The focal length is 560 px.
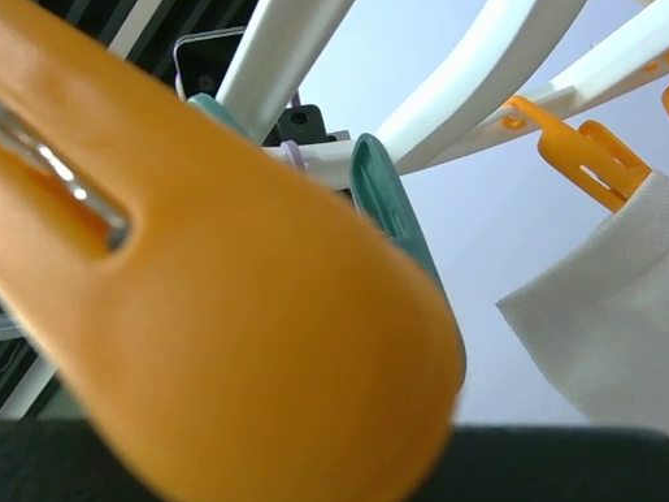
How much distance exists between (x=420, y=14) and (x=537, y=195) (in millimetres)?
266

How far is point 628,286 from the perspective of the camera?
0.650 feet

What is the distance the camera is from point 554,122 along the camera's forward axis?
0.21 meters

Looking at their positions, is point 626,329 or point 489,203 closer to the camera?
point 626,329

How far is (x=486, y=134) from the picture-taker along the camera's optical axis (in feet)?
0.73

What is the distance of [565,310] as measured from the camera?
0.20m

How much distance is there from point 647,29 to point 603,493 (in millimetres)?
214

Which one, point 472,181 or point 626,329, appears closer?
point 626,329

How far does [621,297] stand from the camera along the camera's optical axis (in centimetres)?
19.9

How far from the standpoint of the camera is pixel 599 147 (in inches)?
8.17

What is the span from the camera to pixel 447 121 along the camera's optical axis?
187mm

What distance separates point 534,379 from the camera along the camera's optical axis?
66.8cm

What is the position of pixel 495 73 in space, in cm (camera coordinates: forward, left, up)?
(16.9, -4.8, 5.3)

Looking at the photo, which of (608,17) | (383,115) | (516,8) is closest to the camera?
(516,8)

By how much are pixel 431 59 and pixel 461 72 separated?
1.827ft

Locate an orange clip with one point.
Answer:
(187,289)

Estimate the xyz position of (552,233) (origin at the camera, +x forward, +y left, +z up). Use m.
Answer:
(0.652, -0.249, 0.020)

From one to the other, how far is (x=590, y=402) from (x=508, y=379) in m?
0.50
